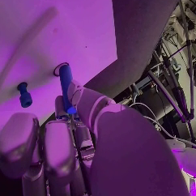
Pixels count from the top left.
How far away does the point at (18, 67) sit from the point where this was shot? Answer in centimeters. Looks like 9.0 centimeters.
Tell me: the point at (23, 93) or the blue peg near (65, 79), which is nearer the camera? Looks like the point at (23, 93).
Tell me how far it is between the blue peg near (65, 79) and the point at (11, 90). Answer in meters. The distance is about 0.064 meters.
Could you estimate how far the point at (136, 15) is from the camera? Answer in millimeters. Around 148 millimeters.
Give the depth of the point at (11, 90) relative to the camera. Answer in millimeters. The camera is 101 millimeters from the point at (11, 90).
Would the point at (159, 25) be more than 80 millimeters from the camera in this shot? Yes.
